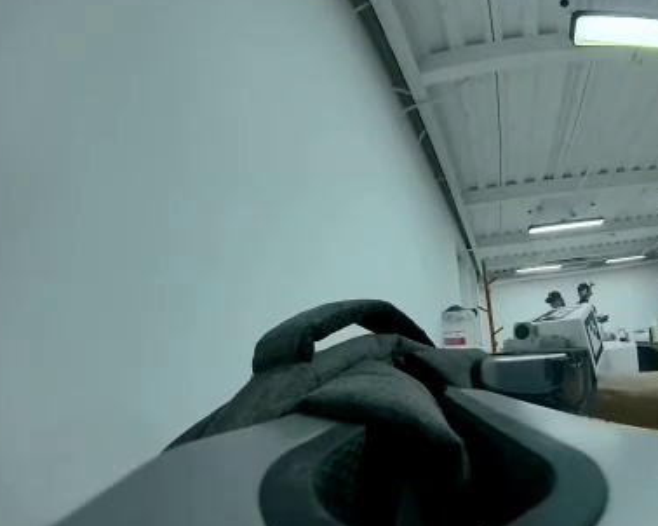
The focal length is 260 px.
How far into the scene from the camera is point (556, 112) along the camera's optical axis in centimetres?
153.7

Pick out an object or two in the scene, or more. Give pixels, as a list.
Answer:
- backpack [369, 384]

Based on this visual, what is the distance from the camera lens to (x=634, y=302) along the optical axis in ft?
7.702

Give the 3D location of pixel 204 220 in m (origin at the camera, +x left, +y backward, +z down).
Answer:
(0.264, -0.567, -0.086)

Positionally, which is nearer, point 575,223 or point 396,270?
point 396,270

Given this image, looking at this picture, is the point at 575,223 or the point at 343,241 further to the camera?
the point at 575,223

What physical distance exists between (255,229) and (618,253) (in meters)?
5.163

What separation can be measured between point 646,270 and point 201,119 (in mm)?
5714

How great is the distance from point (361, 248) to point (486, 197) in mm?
2608

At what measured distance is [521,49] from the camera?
3.556 feet

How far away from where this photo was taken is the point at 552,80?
129.0 centimetres

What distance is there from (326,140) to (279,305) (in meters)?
0.652

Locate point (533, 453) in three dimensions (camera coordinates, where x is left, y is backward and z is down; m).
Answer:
(-0.050, -0.048, 0.054)

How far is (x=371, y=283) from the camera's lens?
114.4 centimetres

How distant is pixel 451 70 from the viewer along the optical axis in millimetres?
1377

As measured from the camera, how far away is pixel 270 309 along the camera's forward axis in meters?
0.682

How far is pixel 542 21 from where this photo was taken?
928 mm

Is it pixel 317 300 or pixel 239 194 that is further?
pixel 317 300
